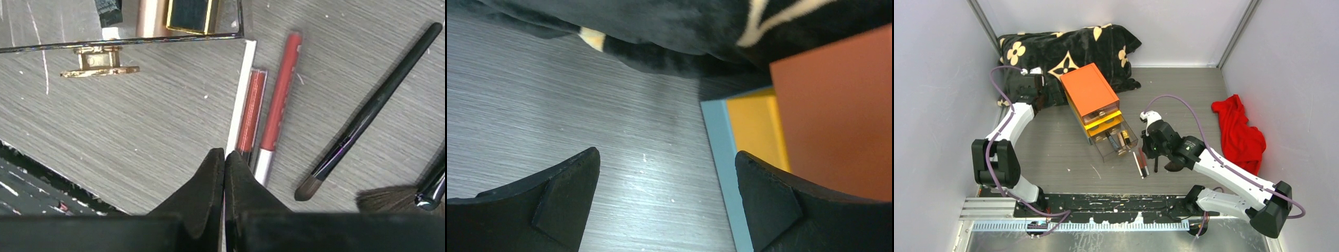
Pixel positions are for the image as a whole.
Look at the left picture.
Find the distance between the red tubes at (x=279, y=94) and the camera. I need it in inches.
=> 11 in
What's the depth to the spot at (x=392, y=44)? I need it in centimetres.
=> 26 cm
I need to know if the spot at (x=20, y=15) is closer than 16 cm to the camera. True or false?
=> False
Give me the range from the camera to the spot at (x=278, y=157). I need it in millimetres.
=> 288 mm
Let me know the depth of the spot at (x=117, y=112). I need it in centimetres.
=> 31 cm
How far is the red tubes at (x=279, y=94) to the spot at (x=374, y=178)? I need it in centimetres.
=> 10 cm
